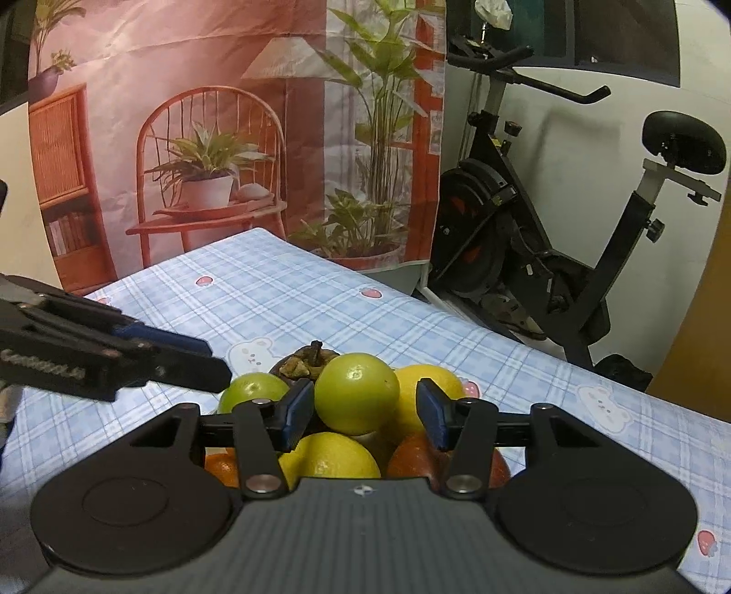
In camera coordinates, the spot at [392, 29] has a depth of 75 cm.
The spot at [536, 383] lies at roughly 27 cm from the camera.
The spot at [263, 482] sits 6 cm from the camera.
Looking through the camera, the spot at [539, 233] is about 83 cm away.
